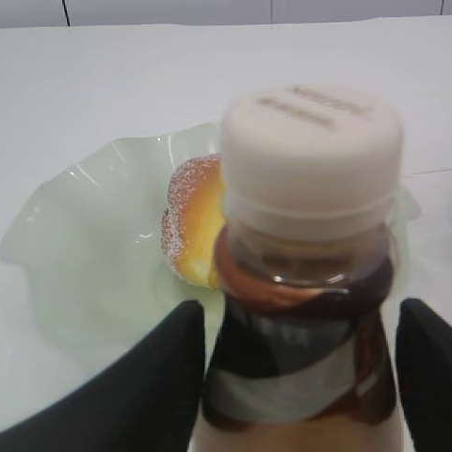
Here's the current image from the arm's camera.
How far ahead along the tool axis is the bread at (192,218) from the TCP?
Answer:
roughly 14 centimetres
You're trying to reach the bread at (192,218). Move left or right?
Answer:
left
